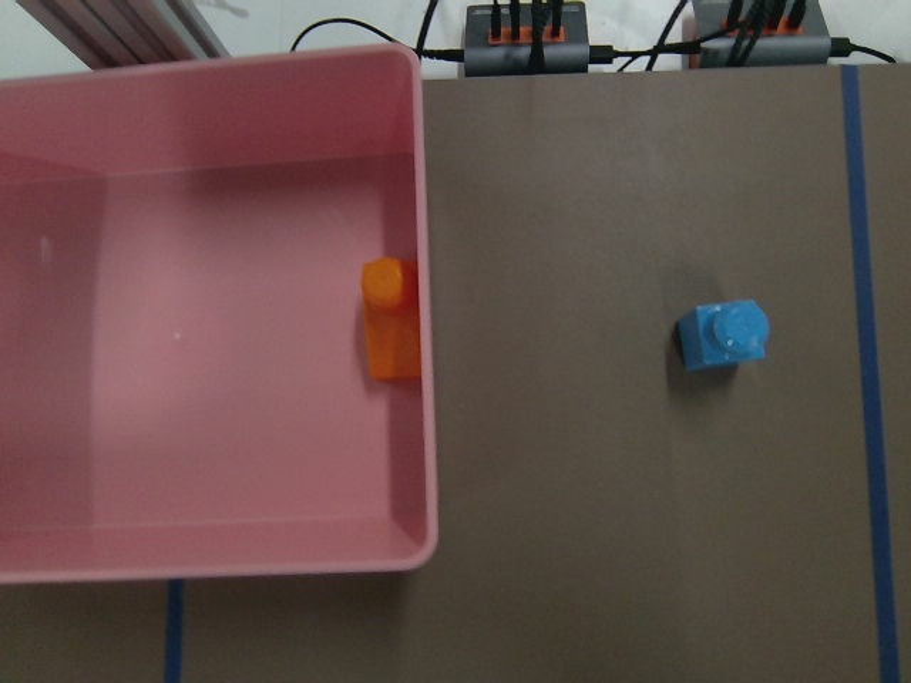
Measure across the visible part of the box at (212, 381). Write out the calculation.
True span ≈ 23.8 cm
Edge pixels: (203, 62), (219, 574)
Span in the image = √((219 - 203)² + (574 - 62)²) = 512 px
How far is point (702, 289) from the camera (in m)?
0.386
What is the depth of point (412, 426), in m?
0.383
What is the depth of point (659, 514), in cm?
36.9
